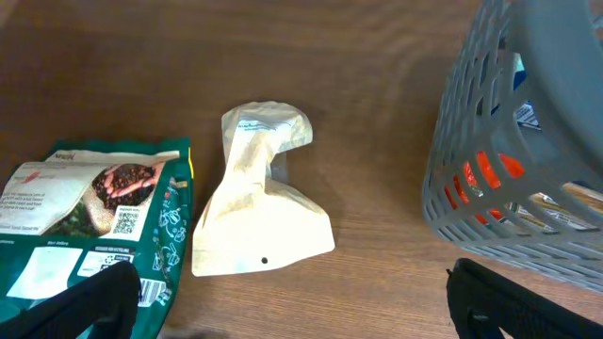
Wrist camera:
how far forward must the claw go to be level with the cream paper pouch at [262, 230]
A rough figure will do. Tell me briefly.

Around 19 centimeters forward.

The cream paper pouch at [262, 230], relative to the gripper: left side or right side? Tell me briefly.

Should be left.

How far does the arm still need to advance before the fingertips are even with the green packet at [97, 202]? A rough figure will do. Tell me briefly.

Approx. 18 centimeters.

Tell me whether the green packet at [97, 202] is left or right of the end effector. Tell me briefly.

Confirmed: left.

